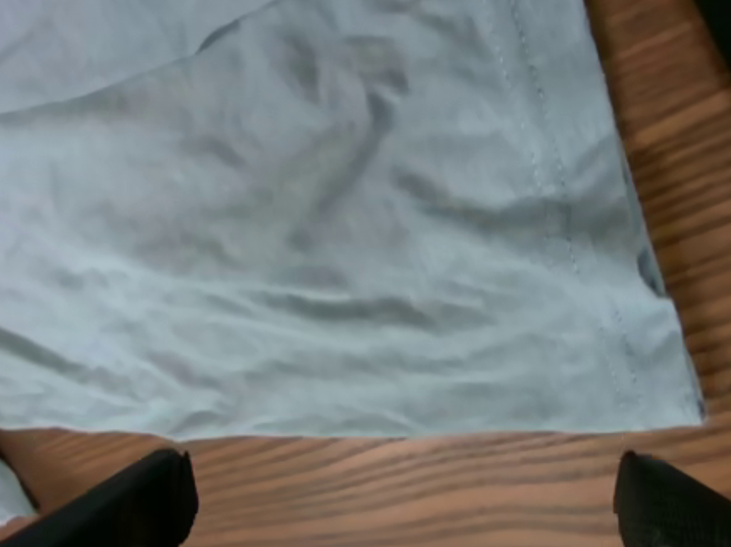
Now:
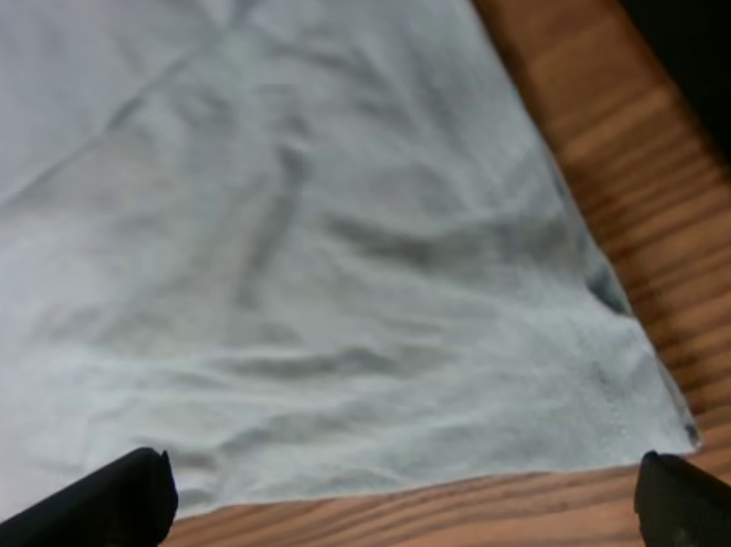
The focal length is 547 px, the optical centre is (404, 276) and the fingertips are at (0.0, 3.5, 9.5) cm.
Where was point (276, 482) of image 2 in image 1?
[288, 418]
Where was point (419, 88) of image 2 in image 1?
[518, 62]
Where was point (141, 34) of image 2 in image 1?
out of view
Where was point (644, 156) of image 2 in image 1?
[701, 152]
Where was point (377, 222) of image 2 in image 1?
[446, 184]
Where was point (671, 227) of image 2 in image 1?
[716, 220]
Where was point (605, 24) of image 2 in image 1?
[683, 28]
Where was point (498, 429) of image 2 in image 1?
[519, 390]
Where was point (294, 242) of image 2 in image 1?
[362, 190]
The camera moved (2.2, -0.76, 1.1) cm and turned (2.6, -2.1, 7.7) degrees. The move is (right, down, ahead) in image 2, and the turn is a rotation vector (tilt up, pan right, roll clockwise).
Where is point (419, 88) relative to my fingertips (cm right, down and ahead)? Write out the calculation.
Same point in image 1: (518, 62)
Lens distortion: small
Corrected for the turn = (518, 62) rotated by (-2.6, 2.1, -7.7) degrees = (509, 74)
Disparity in x = 509 - 419 = 90 px
Pixels from centre = 509 - 404 = 105 px
Depth = (focal length · move right - pixels from centre · move ahead) / disparity = (547 · 2.2 - 105 · 1.1) / 90 = (1203.4 - 115.5) / 90 = 1087.9 / 90 = 12.1 cm
Right of the camera = (x - centre x) · depth / focal length = (419 - 404) · 12.1 / 547 = 0.3 cm
Down from the camera = (y - centre y) · depth / focal length = (88 - 276) · 12.1 / 547 = -4.2 cm
Offset = (right, down, depth) - fingertips = (0.3, -4.2, 12.1) - (0.0, 3.5, 9.5) = (0.3, -7.7, 2.6) cm
Between the fingers? no
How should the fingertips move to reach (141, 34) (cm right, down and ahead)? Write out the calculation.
Same point in image 1: out of view, so can't triangulate
Depth ≈ 14.5 cm
Right of the camera = (x - centre x) · depth / focal length = (141 - 404) · 14.5 / 547 = -7.0 cm
Down from the camera = (y - centre y) · depth / focal length = (34 - 276) · 14.5 / 547 = -6.4 cm
Offset = (right, down, depth) - fingertips = (-7.0, -6.4, 14.5) - (0.0, 3.5, 9.5) = (-7.0, -9.9, 5.0) cm
Between the fingers? no
